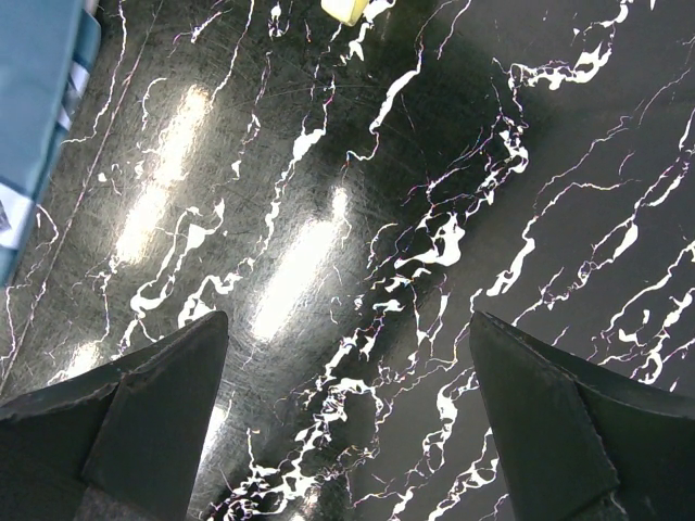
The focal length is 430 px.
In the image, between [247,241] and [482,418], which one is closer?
[247,241]

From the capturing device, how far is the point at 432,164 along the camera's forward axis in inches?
11.78

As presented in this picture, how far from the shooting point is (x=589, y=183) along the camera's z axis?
0.297m

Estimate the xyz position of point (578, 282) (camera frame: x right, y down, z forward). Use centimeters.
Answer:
(17.1, 1.3, 31.8)

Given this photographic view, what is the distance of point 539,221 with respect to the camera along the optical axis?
0.307 metres

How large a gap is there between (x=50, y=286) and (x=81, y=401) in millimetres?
332

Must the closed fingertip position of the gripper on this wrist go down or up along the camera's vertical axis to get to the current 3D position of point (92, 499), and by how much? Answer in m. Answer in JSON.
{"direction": "down", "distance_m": 0.021}

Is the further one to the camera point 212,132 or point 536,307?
point 536,307

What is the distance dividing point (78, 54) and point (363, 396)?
12.97 inches

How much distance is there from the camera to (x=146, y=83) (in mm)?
293

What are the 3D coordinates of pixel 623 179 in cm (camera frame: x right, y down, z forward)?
(19.1, -6.0, 29.5)

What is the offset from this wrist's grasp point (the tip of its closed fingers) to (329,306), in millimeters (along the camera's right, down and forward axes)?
(-16, 13, 185)

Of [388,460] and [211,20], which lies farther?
[388,460]

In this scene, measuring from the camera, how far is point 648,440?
60 millimetres

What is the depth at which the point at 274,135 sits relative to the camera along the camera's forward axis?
0.980ft

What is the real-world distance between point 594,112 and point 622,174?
0.048m

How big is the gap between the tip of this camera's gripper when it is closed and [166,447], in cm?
6.9

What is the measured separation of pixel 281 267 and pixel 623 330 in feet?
0.885

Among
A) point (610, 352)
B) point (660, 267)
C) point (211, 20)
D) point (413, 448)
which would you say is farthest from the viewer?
point (413, 448)

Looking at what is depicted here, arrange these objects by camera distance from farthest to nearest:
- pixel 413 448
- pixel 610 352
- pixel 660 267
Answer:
pixel 413 448 → pixel 610 352 → pixel 660 267

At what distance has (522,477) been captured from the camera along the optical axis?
0.346ft

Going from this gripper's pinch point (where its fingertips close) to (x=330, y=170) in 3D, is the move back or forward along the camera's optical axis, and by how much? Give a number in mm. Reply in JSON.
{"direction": "forward", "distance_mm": 155}

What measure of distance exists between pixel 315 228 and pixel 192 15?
6.43 inches

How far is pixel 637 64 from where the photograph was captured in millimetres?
274

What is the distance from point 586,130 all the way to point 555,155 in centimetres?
2.5

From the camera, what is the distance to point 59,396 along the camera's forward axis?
78mm

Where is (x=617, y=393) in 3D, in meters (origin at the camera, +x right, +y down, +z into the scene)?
(0.048, 0.023, 0.076)
